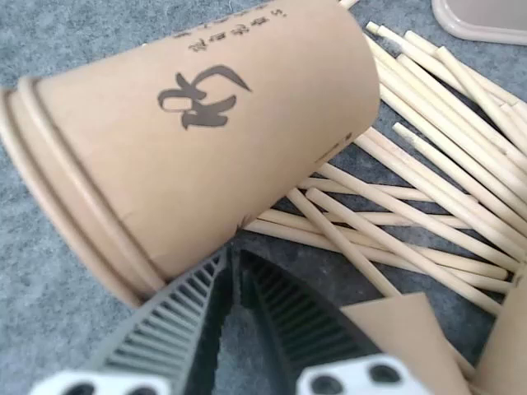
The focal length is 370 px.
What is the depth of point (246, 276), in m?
0.119
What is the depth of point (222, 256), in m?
0.122
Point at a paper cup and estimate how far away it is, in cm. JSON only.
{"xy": [152, 148], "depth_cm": 8.7}
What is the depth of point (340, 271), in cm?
15.6
